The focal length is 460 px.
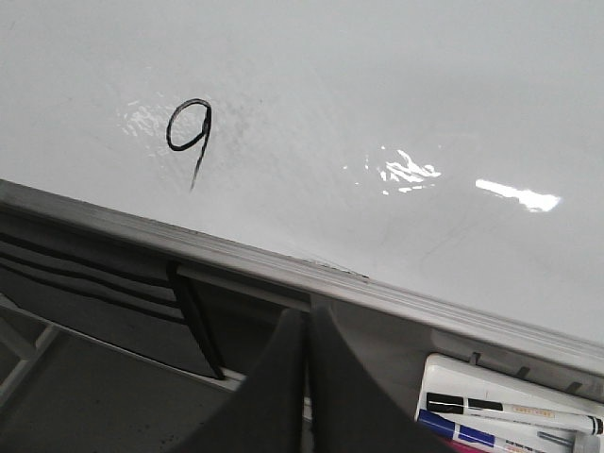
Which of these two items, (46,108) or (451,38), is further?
(46,108)

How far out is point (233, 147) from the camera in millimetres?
331

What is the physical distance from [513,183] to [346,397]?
0.240 m

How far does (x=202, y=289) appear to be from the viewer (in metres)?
0.510

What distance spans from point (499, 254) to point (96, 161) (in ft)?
1.000

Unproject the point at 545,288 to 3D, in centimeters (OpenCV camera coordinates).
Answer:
(14.4, 4.3, 28.1)

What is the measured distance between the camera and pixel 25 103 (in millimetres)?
382

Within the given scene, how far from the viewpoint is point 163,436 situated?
3.556ft

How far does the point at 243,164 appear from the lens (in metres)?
0.331

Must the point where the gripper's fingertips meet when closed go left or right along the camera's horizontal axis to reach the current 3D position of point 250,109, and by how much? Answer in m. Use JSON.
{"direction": "left", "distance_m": 0.039}

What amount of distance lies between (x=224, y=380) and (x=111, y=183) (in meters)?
0.435

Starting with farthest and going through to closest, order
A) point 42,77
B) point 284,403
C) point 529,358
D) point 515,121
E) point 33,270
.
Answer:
point 33,270 → point 42,77 → point 529,358 → point 515,121 → point 284,403

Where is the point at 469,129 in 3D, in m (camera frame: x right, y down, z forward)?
(0.099, -0.052, 0.280)

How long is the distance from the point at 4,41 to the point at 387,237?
0.345 metres

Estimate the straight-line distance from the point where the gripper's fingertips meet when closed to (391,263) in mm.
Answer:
199

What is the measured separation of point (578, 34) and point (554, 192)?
0.285 feet

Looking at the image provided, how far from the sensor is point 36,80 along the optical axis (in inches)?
14.76

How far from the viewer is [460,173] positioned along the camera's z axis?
0.286 metres

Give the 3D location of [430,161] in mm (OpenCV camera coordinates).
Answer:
(78, -34, 290)

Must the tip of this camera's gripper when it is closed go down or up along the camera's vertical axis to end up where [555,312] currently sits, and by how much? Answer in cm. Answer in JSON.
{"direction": "down", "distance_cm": 2.6}

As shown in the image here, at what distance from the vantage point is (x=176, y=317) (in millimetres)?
551

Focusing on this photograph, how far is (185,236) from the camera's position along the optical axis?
352mm

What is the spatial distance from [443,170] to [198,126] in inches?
6.87

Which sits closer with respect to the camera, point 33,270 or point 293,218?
point 293,218

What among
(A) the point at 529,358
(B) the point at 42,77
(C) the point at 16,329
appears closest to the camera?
(A) the point at 529,358

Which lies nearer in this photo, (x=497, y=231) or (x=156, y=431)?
(x=497, y=231)

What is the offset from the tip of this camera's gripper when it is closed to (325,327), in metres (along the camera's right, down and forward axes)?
(0.003, -0.008, -0.017)
